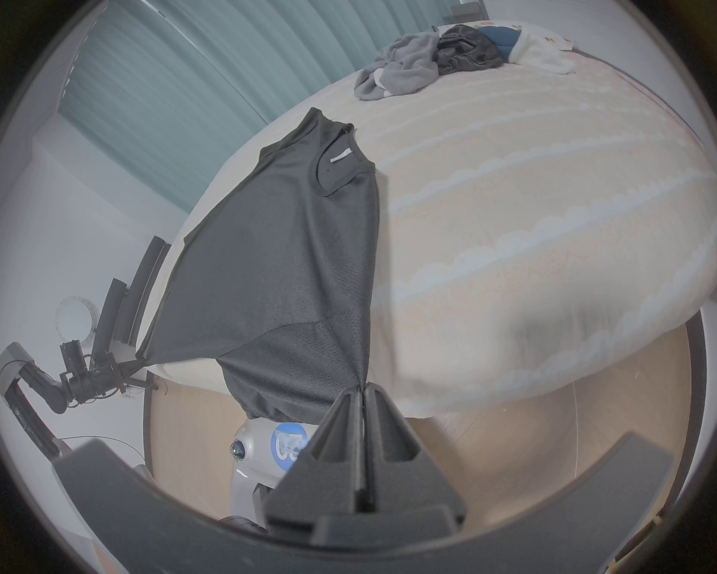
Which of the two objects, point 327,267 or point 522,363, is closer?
point 522,363

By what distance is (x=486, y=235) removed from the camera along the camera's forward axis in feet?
0.369

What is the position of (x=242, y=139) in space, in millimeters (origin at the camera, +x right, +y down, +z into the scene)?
(-1007, -1278, 1263)

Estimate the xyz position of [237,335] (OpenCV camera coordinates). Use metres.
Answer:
(-0.123, 0.049, 0.174)

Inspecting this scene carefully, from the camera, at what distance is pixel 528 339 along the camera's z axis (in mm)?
83

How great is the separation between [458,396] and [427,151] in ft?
0.714

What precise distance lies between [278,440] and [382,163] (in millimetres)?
460

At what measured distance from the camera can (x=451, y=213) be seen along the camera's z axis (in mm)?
130

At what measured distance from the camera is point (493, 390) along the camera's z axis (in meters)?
0.090

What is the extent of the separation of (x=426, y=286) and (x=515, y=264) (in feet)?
0.192

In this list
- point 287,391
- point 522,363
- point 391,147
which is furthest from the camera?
point 391,147

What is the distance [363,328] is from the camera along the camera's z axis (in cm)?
12.1

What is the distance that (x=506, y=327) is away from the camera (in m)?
0.091

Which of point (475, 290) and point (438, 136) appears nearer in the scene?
point (475, 290)

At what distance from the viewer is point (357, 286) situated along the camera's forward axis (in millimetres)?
130

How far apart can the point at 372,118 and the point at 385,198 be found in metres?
0.224

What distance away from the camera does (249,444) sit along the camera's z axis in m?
0.298

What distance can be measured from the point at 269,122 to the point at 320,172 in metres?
1.652

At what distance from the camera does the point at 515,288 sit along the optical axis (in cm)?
9.4

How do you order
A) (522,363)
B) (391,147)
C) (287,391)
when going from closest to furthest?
(522,363)
(287,391)
(391,147)

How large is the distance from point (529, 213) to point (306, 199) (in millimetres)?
212

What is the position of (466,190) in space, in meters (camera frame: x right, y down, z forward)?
(0.086, -0.076, 0.131)

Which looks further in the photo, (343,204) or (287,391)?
(343,204)
